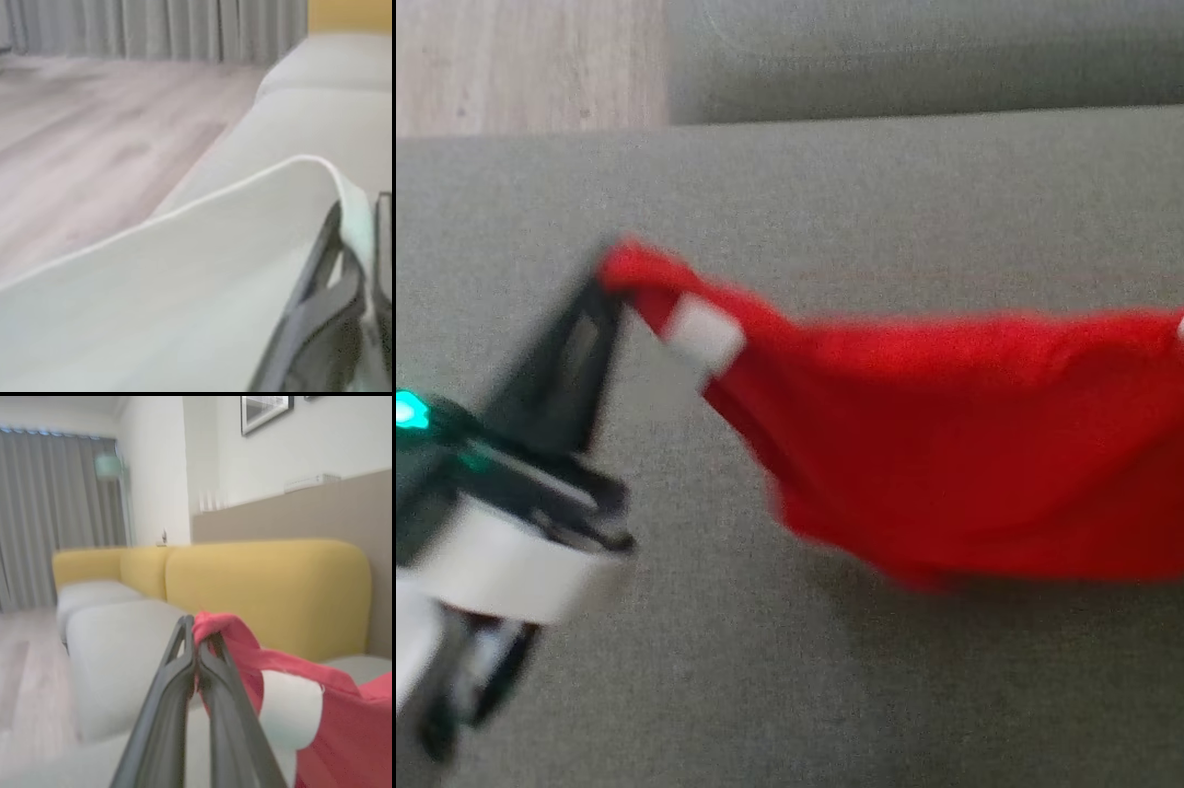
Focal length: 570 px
The distance from the camera to the spot at (156, 142) is 2.36 metres.
Depth-wise, of the spot at (311, 193) and the spot at (75, 8), the nearer is the spot at (311, 193).
Judging by eye, the white sleeve at pixel (108, 329) is 0.12 metres from the camera.
The spot at (160, 117) has a depth from the camera of 2.67 metres.
Of the spot at (203, 47) and the spot at (39, 109), nearest the camera position is the spot at (39, 109).
The actual distance between the white sleeve at pixel (108, 329) and the spot at (75, 8) is close to 4.15 metres.
The distance between the camera and the spot at (130, 118) comes out to 2.66 metres.
